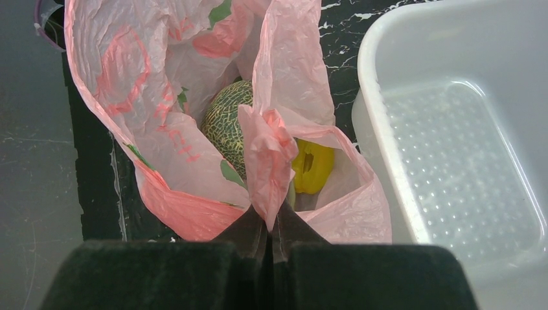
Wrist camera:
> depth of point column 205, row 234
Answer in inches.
5.8
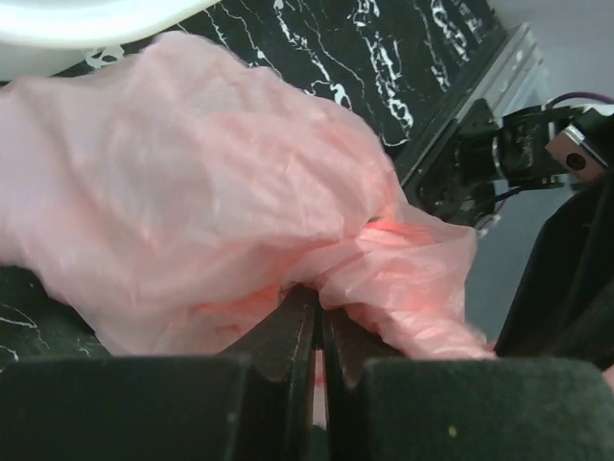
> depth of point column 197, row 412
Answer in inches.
1.2
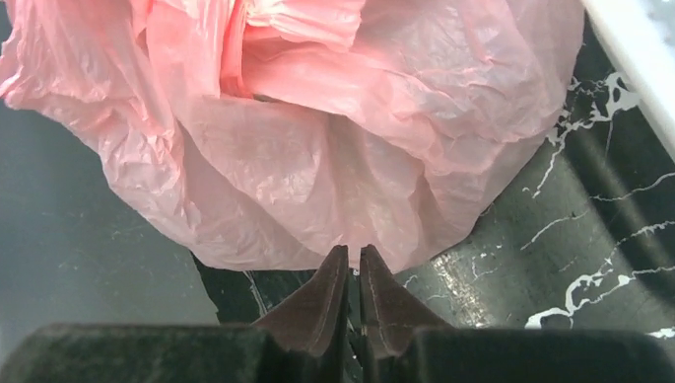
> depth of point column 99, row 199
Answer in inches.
20.3
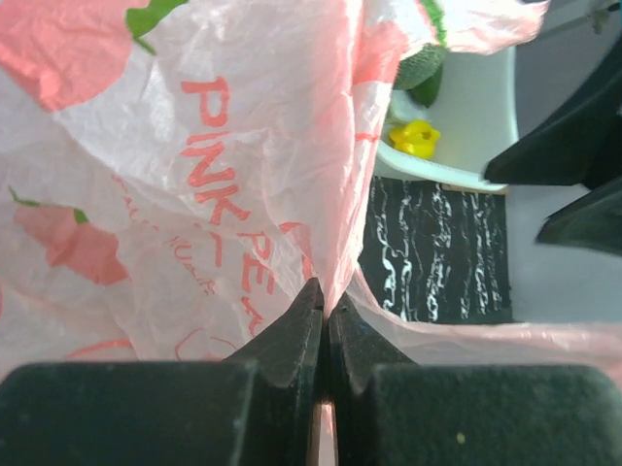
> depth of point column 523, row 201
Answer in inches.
34.5
